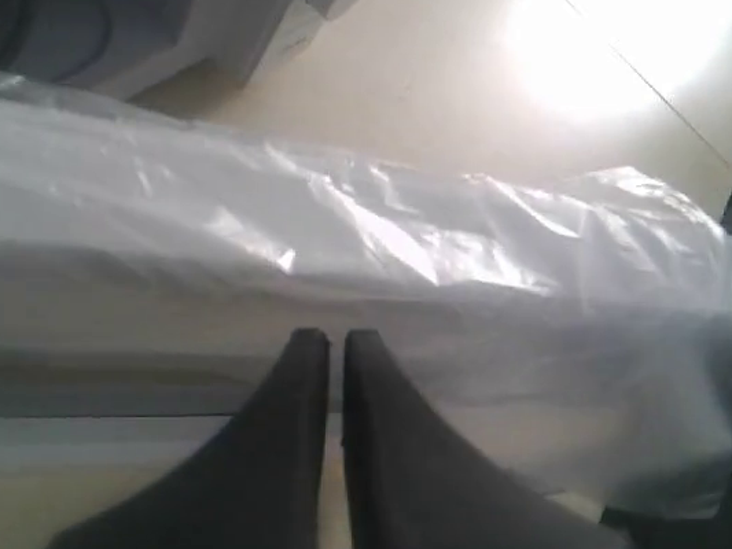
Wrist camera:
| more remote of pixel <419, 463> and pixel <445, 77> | pixel <445, 77> |
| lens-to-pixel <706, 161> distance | 28.3 inches |
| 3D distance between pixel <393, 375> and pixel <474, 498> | 1.4 inches |
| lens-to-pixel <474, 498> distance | 2.6 inches |
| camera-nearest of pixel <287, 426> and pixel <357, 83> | pixel <287, 426> |
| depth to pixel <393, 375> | 4.0 inches |
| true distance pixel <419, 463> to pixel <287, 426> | 0.7 inches |
